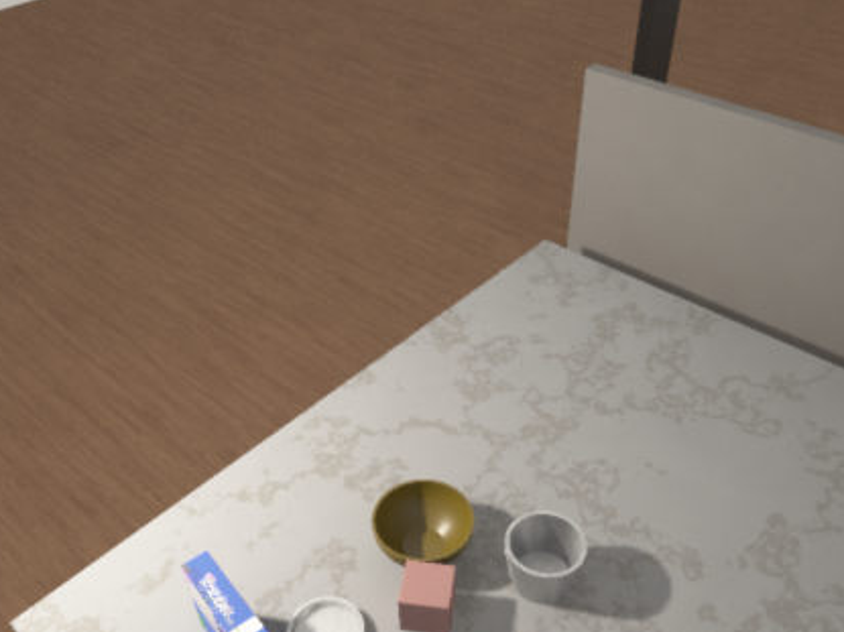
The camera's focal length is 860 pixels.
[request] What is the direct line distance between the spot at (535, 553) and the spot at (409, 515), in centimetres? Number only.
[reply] 11.9
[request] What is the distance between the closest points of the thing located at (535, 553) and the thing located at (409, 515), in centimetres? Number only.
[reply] 3.0
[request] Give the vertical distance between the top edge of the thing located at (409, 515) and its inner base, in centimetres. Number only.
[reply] 3.7
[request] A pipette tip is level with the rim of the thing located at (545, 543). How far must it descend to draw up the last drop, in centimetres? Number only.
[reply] 4.5
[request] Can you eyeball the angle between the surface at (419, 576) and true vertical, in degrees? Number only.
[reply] 90
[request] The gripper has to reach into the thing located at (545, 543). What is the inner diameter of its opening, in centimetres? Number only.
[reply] 6.1
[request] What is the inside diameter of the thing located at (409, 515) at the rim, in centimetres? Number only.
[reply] 8.5
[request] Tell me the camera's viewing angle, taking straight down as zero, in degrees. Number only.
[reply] 52
